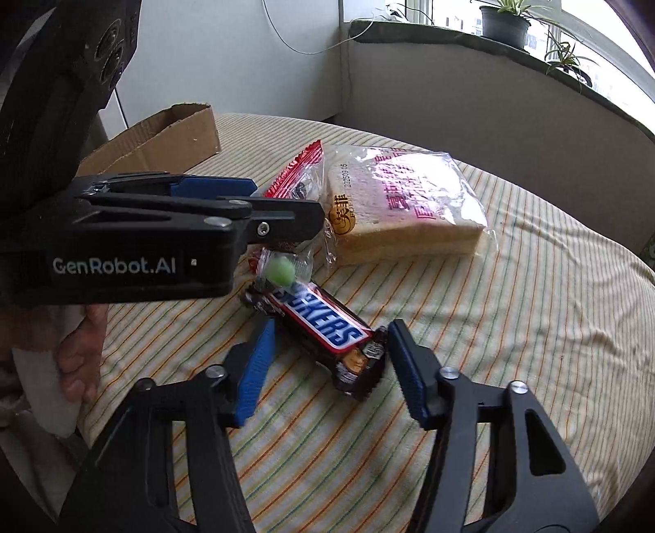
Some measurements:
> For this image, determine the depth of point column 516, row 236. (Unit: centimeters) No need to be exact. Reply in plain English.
About 17 cm from the camera.
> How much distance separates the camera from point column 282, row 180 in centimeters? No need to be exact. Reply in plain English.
It's roughly 12 cm from the lens.
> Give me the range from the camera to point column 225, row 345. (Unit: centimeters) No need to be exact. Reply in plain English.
12 cm.
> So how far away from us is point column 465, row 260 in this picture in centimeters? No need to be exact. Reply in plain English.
Approximately 16 cm.
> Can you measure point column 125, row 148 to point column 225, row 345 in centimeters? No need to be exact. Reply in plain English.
38 cm or so.
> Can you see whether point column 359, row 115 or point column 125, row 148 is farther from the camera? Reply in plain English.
It would be point column 359, row 115.
